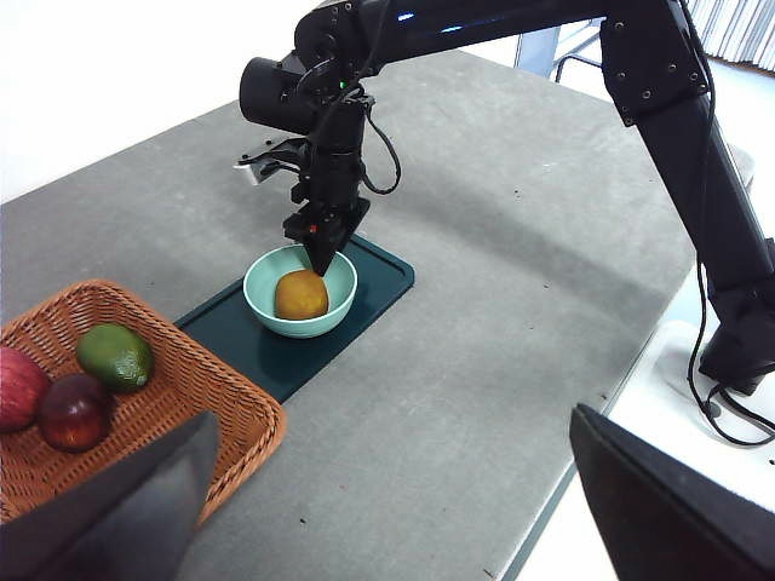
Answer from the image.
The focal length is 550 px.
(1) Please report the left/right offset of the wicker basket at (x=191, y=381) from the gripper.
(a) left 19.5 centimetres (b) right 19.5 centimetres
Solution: a
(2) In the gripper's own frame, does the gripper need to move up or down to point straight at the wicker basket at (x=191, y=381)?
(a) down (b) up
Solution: a
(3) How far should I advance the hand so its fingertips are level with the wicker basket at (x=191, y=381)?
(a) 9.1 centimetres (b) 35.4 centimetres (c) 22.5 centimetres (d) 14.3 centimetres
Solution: b
